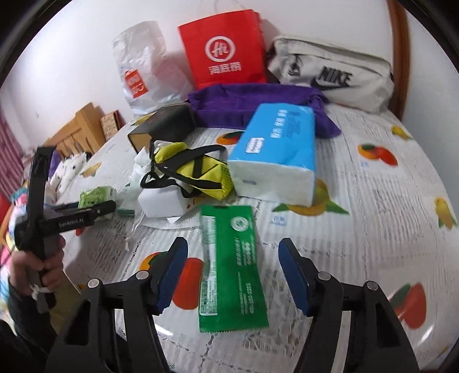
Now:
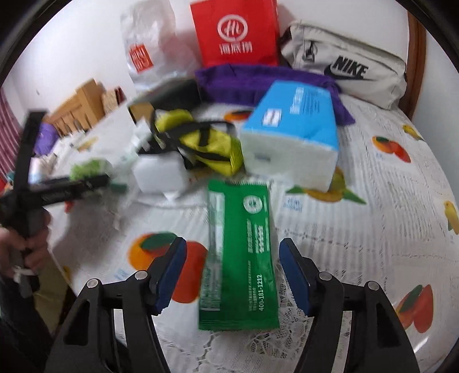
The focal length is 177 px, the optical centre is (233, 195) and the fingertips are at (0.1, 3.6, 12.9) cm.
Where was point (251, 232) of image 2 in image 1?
[239, 248]
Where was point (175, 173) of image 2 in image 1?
[175, 200]
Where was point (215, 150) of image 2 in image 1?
[207, 178]
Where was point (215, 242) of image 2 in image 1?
[209, 258]
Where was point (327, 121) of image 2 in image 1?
[307, 142]
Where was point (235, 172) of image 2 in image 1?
[227, 194]
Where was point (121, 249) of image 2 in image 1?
[132, 266]
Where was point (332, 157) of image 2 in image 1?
[310, 177]
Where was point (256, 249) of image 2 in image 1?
[244, 262]
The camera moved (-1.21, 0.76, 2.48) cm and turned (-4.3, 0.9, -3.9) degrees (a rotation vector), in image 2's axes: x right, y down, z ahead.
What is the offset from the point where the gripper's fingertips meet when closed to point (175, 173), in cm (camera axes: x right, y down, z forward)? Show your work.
Match in image 1: (175, 200)
Lens distortion: too large to triangulate
Depth by eye ~ 14.7 cm
Right of the camera ~ -5.0 cm
Down from the camera ~ -1.9 cm
From the fingertips = (right, down, depth) - fingertips = (-5.0, -1.9, 14.7) - (0.1, 3.6, 12.9) = (-5.1, -5.5, 1.8) cm
Between the fingers? no
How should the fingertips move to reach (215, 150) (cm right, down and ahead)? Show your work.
Match in image 1: (207, 178)
Lens distortion: small
Corrected for the turn = (207, 178) rotated by (4.3, -0.9, 3.9) degrees = (206, 163)
Shift in y = 163 - 150 = 13 px
Pixels from centre = 163 - 195 = -32 px
Depth = (focal length * move down - pixels from centre * move ahead) / shift = (177 * 0.76 - (-32) * 2.48) / 13 = (134.52 - (-79.36)) / 13 = 213.88 / 13 = 16.5 cm
Right of the camera = (x - centre x) * depth / focal length = (215 - 233) * 16.5 / 177 = -1.7 cm
Down from the camera = (y - centre y) * depth / focal length = (150 - 195) * 16.5 / 177 = -4.2 cm
From the fingertips = (right, down, depth) - fingertips = (-1.7, -4.2, 16.5) - (0.1, 3.6, 12.9) = (-1.8, -7.8, 3.6) cm
Between the fingers? no
